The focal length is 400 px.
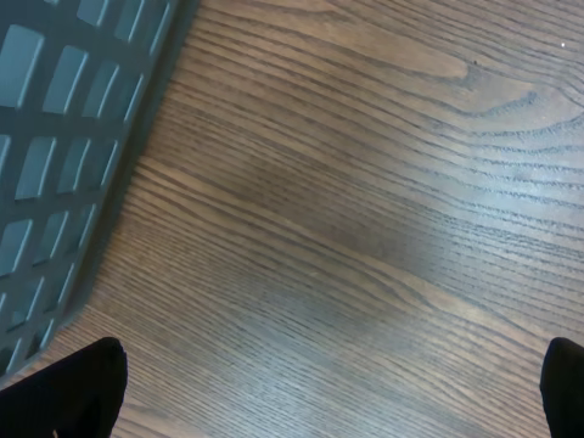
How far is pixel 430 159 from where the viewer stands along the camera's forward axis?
0.22 m

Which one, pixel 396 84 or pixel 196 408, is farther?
pixel 196 408

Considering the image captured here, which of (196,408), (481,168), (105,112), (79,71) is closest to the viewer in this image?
(79,71)

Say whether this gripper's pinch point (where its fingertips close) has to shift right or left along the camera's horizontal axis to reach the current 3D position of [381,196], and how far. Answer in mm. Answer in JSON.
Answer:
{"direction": "right", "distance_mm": 45}

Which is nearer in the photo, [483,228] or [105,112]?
[105,112]

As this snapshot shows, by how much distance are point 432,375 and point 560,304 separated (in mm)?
86

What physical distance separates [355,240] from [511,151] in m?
0.10

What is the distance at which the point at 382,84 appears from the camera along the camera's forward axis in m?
0.22

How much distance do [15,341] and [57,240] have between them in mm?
56

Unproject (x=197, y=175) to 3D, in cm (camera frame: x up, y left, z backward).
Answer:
(2.7, 5.8, -25.5)

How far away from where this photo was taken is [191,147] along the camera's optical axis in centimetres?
25.3

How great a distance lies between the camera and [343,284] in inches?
9.53

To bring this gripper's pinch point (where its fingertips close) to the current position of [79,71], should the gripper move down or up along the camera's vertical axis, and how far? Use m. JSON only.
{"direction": "up", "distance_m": 0.092}

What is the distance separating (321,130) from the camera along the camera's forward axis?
234 mm

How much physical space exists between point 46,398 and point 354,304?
0.19 meters

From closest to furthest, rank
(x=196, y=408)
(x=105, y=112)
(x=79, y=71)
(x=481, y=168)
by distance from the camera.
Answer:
1. (x=79, y=71)
2. (x=105, y=112)
3. (x=481, y=168)
4. (x=196, y=408)

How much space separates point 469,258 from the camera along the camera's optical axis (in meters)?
0.22

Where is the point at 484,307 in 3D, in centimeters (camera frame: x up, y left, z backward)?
(-5.3, -11.5, -22.4)

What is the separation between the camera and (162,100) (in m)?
0.25

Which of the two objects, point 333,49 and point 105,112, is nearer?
point 105,112

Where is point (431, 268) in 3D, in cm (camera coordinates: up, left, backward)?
(-2.9, -8.3, -22.9)

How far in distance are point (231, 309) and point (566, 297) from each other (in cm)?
20.3

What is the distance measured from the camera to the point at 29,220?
178mm

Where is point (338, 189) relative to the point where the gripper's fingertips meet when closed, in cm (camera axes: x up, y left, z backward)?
(5.2, -2.1, -14.1)

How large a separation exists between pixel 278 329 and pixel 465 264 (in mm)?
123

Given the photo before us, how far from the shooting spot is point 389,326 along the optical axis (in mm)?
239

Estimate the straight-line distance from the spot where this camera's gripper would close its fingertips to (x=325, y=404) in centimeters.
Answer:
18.2
